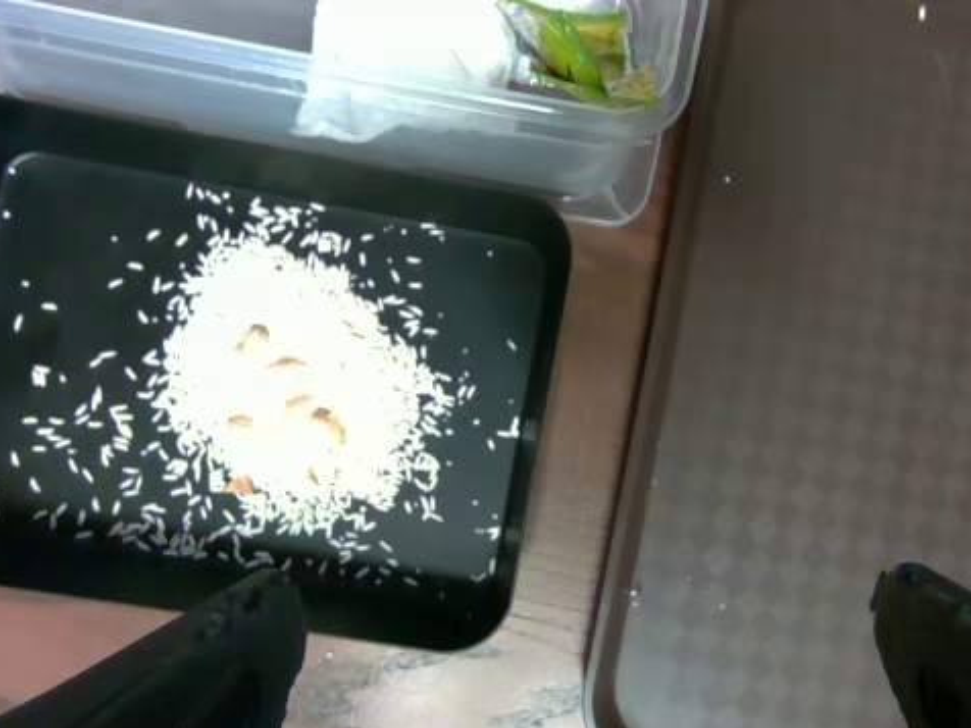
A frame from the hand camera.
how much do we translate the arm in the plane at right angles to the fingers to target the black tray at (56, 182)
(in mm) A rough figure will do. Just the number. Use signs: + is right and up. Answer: (-242, 17)
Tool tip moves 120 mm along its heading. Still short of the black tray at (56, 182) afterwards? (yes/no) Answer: yes
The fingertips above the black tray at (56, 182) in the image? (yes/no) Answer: no
